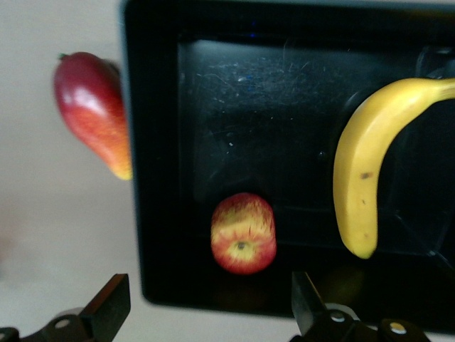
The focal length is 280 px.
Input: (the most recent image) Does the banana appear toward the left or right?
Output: right
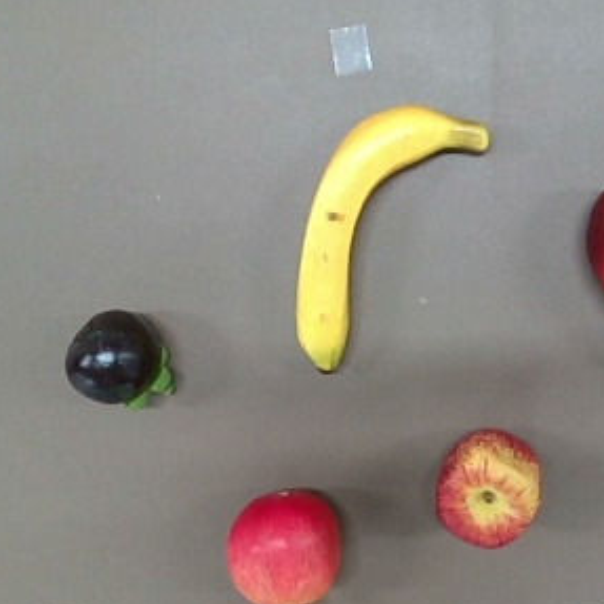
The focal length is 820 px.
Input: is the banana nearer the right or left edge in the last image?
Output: right
